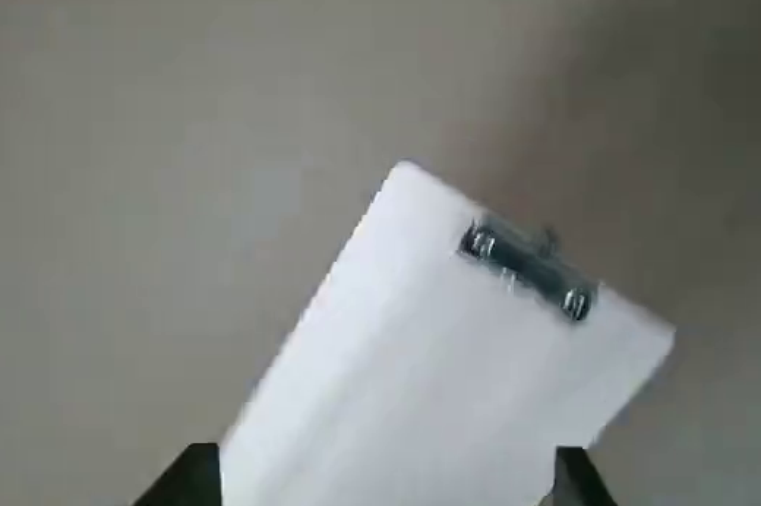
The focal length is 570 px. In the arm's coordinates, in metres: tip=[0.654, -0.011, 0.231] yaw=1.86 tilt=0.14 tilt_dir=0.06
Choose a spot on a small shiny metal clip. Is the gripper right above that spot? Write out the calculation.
Small shiny metal clip: at (492, 243)
Where the gripper would land: (424, 257)
Offset right in the image ≈ 0.044 m
Offset up in the image ≈ 0.009 m
Image right, in the arm's axes = (cos(yaw), sin(yaw)) = (cos(1.86), sin(1.86)) = (-0.285, 0.958)
Image up, in the arm's axes = (-sin(yaw), cos(yaw)) = (-0.958, -0.285)
Move = offset right × image right + offset up × image up = 0.044 × (-0.285, 0.958) + 0.009 × (-0.958, -0.285) = (-0.021, 0.040) m
Target = tip + move = (0.654, -0.011) + (-0.021, 0.040) = (0.633, 0.029) m
Distance to move = √((-0.021)² + 0.040²) = 0.045 m
Lined up (within 0.02 m)? 0.045 ≥ 0.02, so no
